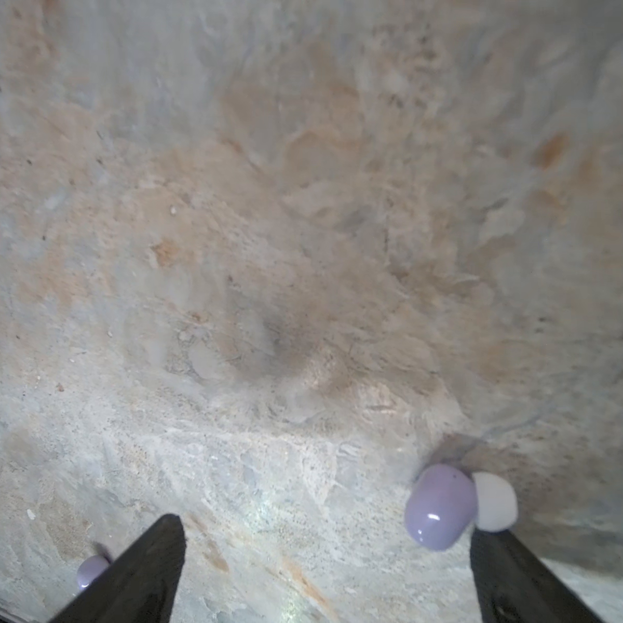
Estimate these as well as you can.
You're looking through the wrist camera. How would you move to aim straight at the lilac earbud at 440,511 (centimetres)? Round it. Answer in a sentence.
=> Lining up the fingers on the lilac earbud at 440,511 means moving them 3 centimeters to the right and 1 centimeter up.
